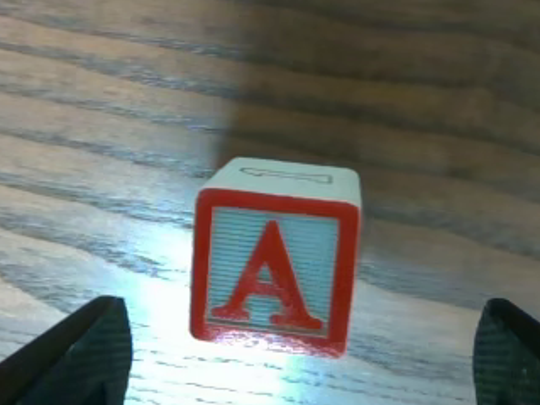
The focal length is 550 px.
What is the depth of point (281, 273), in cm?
9.7
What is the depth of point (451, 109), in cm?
12.2
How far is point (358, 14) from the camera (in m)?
0.121
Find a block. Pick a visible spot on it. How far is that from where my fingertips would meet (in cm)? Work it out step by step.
Where the fingertips would meet: at (292, 326), depth ≈ 9.5 cm
Block: at (276, 207), depth ≈ 9.6 cm
Ahead = object depth − fingertip depth = 9.6 − 9.5 = 0.1 cm
Right of the fingertips ≈ -0.3 cm
Down from the fingertips ≈ -2.1 cm
Total distance = √(ahead² + right² + down²) = √(0.1² + (-0.3)² + (-2.1)²) = 2.1 cm
